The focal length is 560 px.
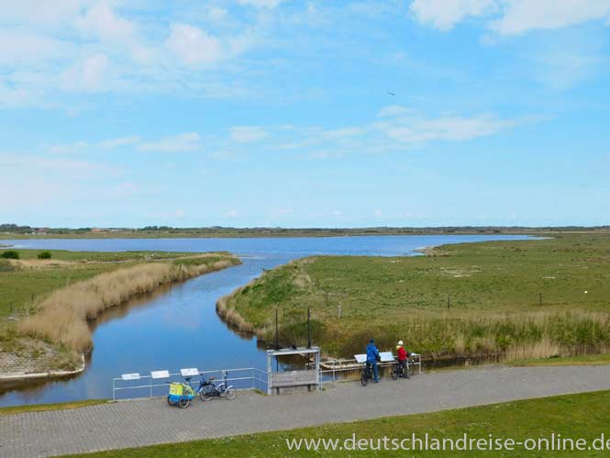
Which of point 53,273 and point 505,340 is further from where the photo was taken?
point 53,273

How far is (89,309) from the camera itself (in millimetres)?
43133

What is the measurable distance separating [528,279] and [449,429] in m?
42.8

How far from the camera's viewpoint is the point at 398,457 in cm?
1301

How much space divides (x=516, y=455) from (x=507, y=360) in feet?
46.5

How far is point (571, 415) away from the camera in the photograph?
52.4ft

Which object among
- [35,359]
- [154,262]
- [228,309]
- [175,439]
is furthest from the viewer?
[154,262]

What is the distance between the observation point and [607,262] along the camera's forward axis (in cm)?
7215

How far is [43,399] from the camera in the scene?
894 inches

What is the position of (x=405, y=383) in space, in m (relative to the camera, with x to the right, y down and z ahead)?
(3.63, 5.55, 20.27)

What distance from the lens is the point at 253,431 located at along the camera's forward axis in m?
15.0

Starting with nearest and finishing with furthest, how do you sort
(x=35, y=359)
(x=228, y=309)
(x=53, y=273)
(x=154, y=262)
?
1. (x=35, y=359)
2. (x=228, y=309)
3. (x=53, y=273)
4. (x=154, y=262)

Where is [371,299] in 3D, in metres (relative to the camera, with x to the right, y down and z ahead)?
(5.00, 5.35, 42.61)

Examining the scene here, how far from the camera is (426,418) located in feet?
52.3

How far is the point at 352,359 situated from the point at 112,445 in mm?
13894

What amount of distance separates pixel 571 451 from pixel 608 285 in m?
39.3

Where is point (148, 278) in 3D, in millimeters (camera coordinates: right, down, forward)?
(-16938, 5360, 60885)

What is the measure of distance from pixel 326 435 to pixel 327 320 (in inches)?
760

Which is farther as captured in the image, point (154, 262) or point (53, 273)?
point (154, 262)

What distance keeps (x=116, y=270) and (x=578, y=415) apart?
182ft

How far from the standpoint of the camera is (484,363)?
27.1m

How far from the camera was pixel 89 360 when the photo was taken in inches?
1198

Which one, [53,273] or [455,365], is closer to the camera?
[455,365]
